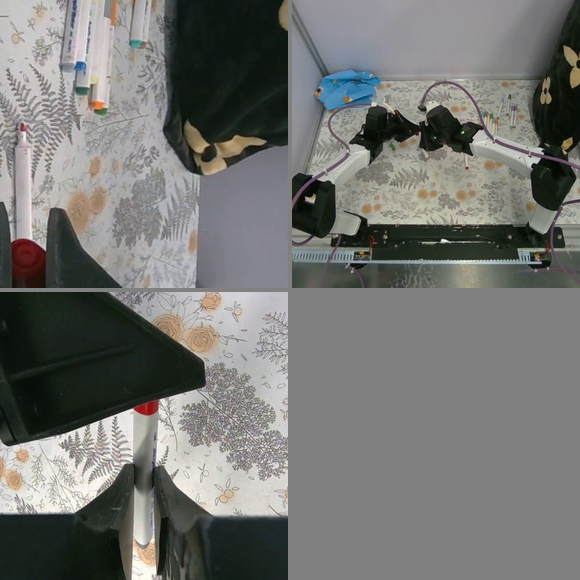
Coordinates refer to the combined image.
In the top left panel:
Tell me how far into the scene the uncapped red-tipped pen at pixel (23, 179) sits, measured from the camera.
I'd estimate 14.5 inches.
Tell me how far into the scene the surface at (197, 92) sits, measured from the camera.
I'd estimate 24.7 inches.
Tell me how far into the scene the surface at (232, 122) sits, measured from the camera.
I'd estimate 24.7 inches.
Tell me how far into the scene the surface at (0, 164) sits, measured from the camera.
I'd estimate 13.6 inches.
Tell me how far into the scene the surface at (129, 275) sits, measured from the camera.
I'd estimate 22.5 inches.
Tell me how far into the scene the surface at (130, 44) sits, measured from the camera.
I'd estimate 21.2 inches.
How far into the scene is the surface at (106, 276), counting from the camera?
It's 3.5 inches away.
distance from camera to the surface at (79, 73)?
Maybe 17.1 inches.
